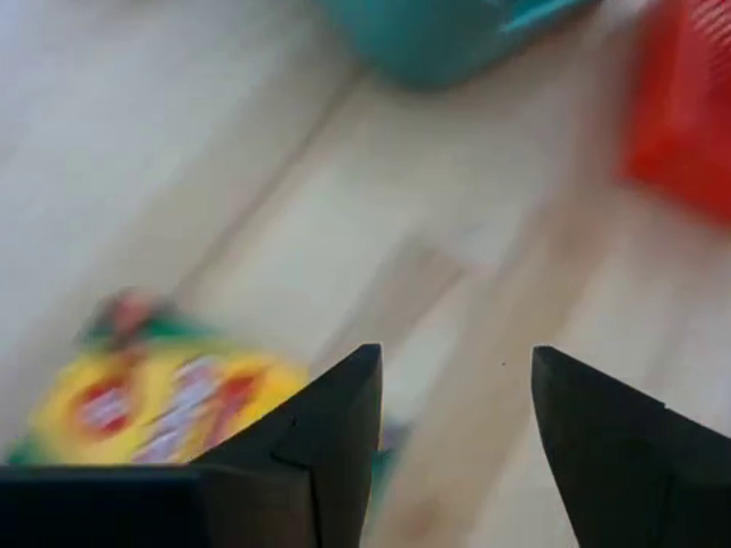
* **end effector line-up move for the flat yellow-and-green box at pixel (150, 407):** Left by 0.098 m; down by 0.041 m
* **the flat yellow-and-green box at pixel (150, 407) approach depth from the fingertips:** 0.042 m
